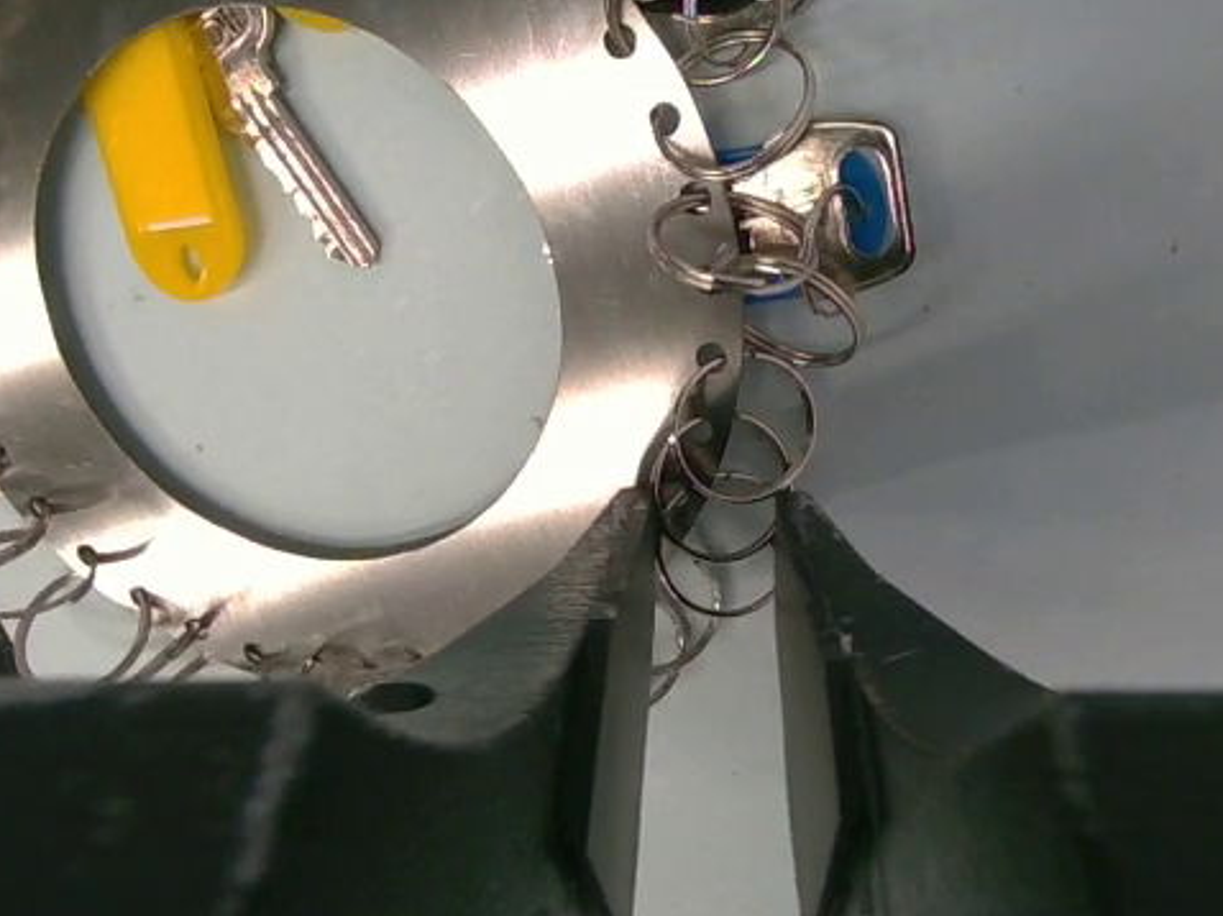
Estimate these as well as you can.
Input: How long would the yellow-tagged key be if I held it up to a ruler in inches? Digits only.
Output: 1.5
